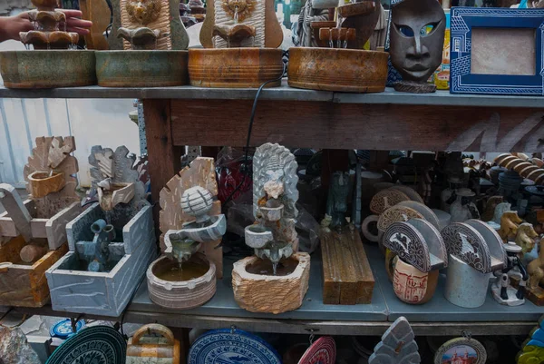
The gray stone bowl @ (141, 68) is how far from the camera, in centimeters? 117.5
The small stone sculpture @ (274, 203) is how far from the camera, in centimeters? 114.6
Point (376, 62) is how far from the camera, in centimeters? 112.4
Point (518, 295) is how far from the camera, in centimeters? 123.7
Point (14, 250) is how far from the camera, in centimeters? 131.3
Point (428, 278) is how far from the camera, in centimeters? 118.2
